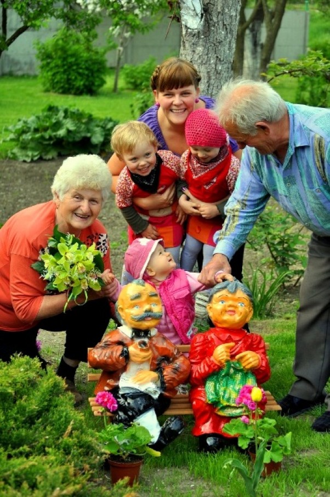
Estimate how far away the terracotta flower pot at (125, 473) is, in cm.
369.9
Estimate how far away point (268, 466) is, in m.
3.820
